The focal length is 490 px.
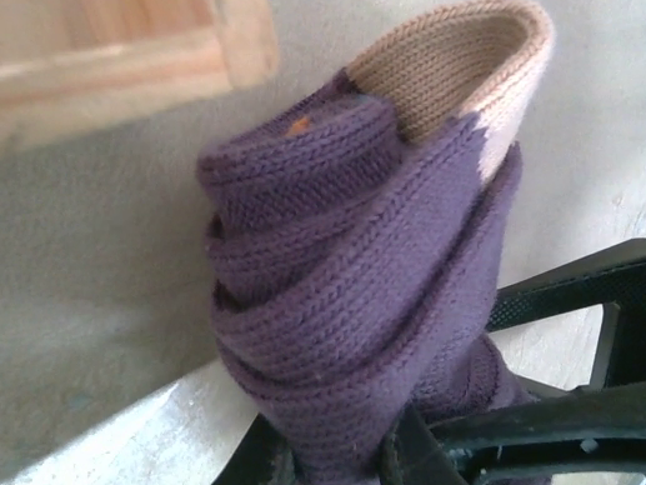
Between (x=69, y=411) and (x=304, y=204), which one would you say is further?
(x=69, y=411)

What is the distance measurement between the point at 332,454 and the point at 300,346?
0.057 feet

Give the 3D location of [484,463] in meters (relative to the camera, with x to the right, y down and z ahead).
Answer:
(0.030, 0.042, 0.092)

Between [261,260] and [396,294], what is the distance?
0.019 m

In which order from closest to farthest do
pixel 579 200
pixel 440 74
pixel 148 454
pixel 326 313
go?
pixel 326 313 < pixel 440 74 < pixel 148 454 < pixel 579 200

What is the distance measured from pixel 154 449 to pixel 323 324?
6.6 cm

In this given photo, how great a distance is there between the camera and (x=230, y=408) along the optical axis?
0.113 m

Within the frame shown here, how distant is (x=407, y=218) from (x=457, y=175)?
10 mm

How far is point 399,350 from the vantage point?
0.216 ft

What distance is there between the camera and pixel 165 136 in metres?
0.092

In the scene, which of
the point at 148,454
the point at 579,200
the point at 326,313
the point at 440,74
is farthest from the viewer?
the point at 579,200

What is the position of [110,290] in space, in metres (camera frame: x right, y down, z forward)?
(-0.040, 0.009, 0.091)

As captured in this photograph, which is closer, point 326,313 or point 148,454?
point 326,313

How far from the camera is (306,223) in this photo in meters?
0.069

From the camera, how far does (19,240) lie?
8.1cm

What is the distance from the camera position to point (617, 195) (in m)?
0.211

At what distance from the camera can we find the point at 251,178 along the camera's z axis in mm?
69

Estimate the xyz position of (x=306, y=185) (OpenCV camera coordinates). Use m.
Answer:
(-0.002, -0.008, 0.070)

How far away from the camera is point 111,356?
0.309 feet

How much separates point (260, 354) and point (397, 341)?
0.73 inches

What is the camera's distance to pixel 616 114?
195 mm

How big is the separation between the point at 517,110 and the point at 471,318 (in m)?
0.033

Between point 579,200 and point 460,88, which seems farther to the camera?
point 579,200
